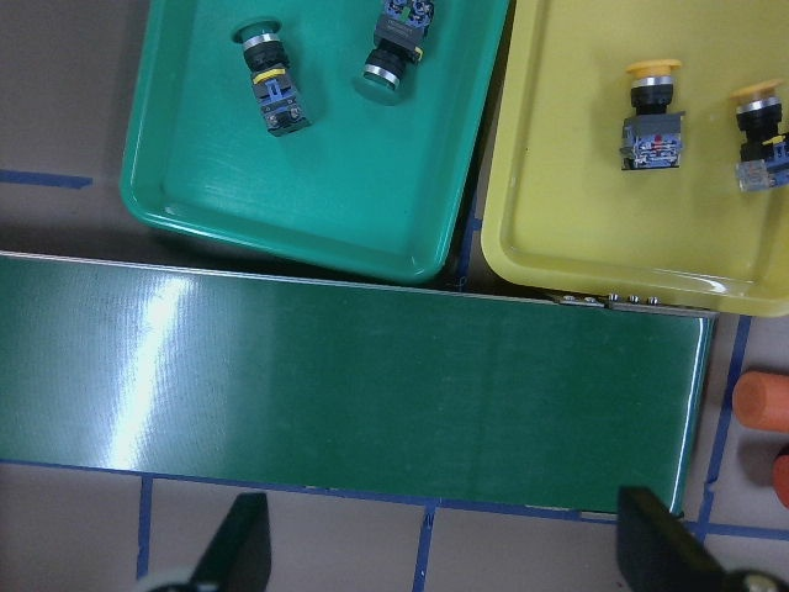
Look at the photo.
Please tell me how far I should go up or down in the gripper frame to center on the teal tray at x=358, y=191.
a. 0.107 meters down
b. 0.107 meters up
b. 0.107 meters up
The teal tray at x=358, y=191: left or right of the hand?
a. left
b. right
a. left
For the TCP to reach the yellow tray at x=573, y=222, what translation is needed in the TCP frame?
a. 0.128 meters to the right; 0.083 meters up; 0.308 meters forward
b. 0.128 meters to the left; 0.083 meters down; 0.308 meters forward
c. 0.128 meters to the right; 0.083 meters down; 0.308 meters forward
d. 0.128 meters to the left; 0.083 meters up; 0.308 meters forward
a. 0.128 meters to the right; 0.083 meters up; 0.308 meters forward
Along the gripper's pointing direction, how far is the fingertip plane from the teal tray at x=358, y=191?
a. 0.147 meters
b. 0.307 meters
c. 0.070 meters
b. 0.307 meters
